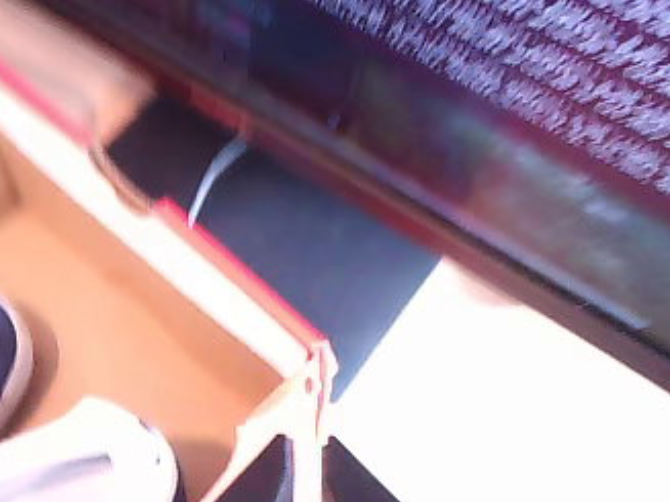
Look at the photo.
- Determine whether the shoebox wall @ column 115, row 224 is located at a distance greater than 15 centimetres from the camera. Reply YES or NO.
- YES.
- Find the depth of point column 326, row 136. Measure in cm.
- 35.1 centimetres.
